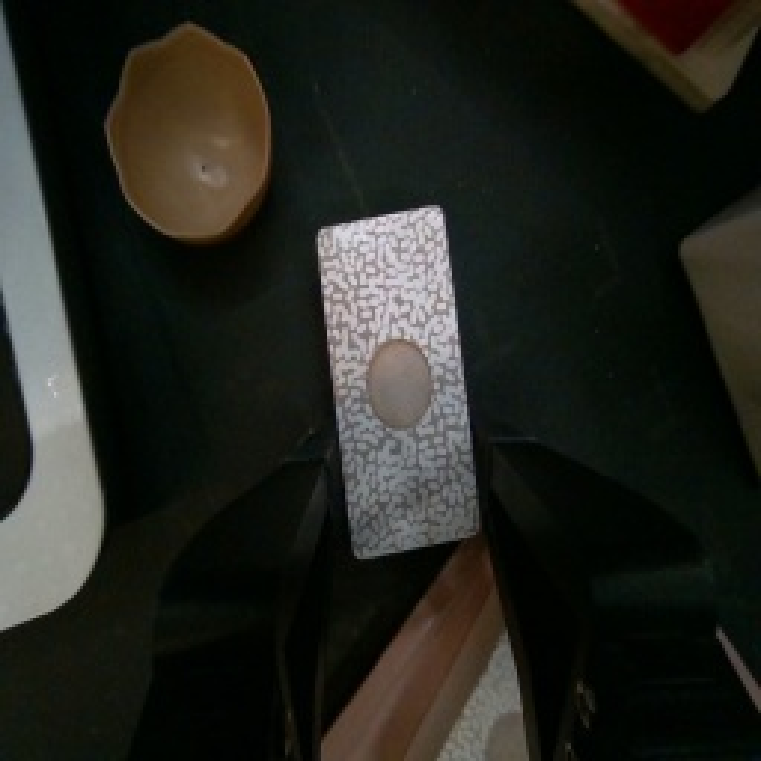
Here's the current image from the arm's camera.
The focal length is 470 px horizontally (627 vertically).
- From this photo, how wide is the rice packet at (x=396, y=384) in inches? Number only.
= 1.3
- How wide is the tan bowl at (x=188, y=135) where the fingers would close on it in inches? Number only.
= 1.6
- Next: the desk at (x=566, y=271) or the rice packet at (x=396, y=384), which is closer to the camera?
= rice packet
